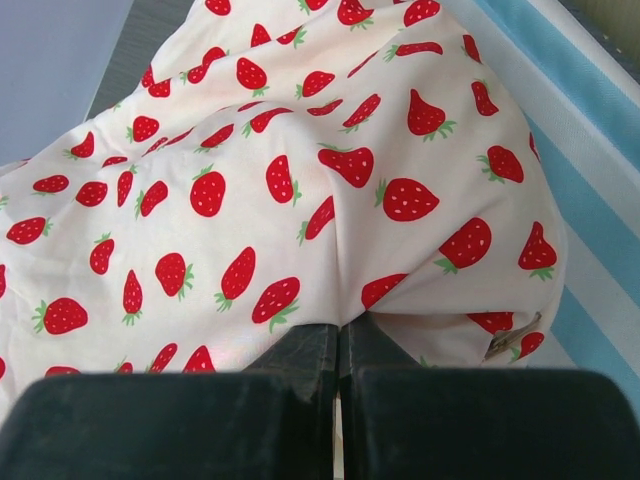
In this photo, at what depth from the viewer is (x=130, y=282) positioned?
17.4cm

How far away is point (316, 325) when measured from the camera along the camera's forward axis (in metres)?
0.106

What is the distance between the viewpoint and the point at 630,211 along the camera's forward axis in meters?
0.199

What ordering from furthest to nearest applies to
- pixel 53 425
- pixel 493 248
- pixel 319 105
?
pixel 319 105 > pixel 493 248 > pixel 53 425

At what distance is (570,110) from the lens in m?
0.217

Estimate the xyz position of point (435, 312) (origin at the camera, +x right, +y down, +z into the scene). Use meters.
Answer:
(0.032, 0.020, 0.118)

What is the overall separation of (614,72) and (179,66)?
0.231 meters

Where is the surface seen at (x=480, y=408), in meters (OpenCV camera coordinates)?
(0.012, 0.013, 0.032)

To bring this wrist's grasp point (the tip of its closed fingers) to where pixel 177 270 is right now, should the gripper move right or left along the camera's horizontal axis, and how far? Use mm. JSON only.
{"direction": "left", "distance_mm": 58}

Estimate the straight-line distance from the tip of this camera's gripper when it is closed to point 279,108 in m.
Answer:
0.069

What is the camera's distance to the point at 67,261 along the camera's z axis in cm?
19.4

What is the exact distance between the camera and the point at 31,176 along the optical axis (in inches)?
9.06

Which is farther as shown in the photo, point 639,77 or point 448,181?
point 639,77

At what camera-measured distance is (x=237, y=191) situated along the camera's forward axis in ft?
0.491

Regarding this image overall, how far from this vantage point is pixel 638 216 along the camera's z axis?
0.196 meters

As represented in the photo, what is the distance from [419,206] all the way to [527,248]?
0.037 meters

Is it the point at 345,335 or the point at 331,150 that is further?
the point at 331,150

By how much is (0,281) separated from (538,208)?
8.60 inches

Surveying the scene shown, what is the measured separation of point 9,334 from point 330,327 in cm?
15.3

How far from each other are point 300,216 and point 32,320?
0.429 feet

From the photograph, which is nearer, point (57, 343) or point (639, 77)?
point (57, 343)

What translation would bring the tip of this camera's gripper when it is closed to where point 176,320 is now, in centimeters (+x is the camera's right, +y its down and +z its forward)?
(-5.7, 0.8, 0.6)

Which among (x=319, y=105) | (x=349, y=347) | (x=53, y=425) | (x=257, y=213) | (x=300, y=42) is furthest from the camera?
(x=300, y=42)

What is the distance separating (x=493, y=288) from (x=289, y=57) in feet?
0.469

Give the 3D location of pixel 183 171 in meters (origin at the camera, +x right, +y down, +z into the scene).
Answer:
(-0.052, -0.026, 0.171)

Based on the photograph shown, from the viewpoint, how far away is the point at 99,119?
25.9 cm

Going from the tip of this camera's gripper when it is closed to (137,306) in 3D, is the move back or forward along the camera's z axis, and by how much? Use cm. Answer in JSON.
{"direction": "forward", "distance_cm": 2.0}
